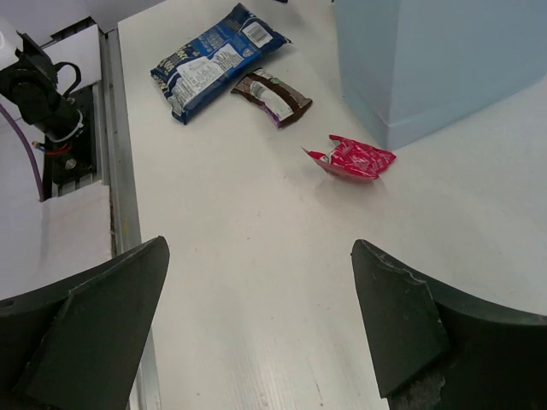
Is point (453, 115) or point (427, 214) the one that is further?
point (453, 115)

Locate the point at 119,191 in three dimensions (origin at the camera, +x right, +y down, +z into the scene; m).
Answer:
(-0.227, -0.027, 0.489)

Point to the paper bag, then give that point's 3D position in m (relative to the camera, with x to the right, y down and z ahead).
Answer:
[436, 60], at (0.144, -0.133, 0.293)

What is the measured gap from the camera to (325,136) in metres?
0.432

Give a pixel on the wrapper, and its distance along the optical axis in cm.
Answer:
(352, 157), 37.2 cm

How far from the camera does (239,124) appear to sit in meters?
0.477

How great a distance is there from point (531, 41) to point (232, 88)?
36.9cm

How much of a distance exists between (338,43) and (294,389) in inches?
14.41

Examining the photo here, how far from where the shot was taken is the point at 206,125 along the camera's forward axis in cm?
49.2

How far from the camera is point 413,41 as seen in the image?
267 millimetres

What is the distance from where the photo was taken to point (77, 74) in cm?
60.8

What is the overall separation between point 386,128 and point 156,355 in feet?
1.140

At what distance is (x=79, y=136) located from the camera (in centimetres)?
54.3

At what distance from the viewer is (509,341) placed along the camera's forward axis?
0.052 metres

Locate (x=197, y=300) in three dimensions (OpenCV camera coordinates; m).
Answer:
(-0.085, 0.100, 0.372)

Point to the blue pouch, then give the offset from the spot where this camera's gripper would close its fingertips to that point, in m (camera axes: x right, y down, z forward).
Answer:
(214, 60), offset (-0.083, -0.241, 0.350)

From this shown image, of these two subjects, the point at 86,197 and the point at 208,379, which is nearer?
the point at 208,379

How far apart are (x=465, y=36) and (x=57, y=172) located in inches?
22.14

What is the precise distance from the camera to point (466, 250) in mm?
328

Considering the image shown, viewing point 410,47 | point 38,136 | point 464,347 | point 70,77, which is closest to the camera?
point 464,347
